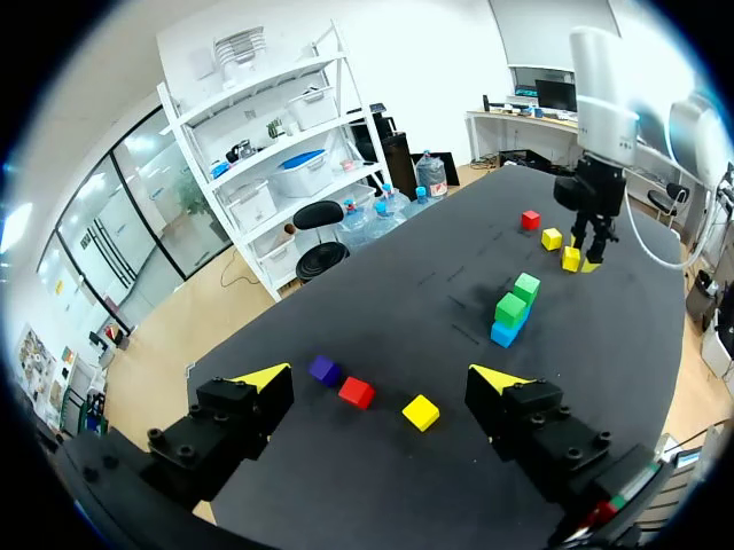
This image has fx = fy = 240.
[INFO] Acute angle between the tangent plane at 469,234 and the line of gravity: 90 degrees
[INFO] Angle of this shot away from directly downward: 51 degrees
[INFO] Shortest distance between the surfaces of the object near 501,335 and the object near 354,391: 6.5 inches
